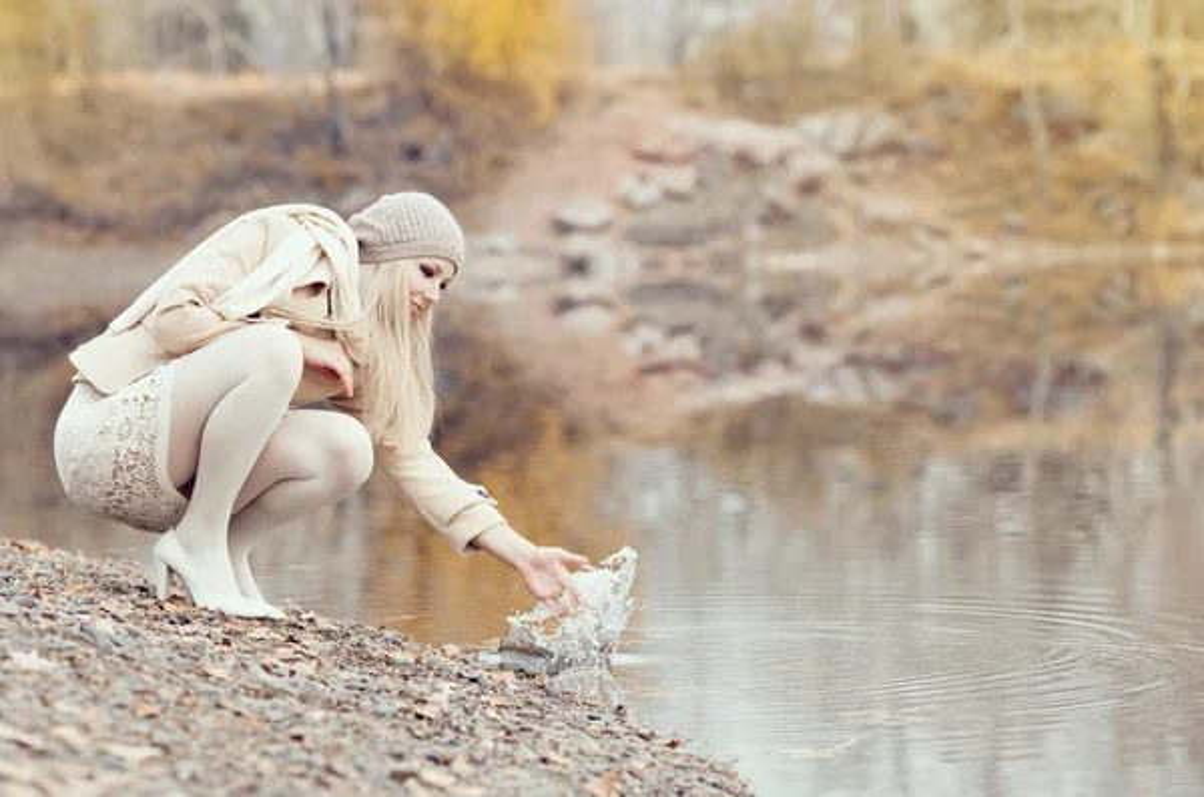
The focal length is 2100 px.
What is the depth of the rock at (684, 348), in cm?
1920.3
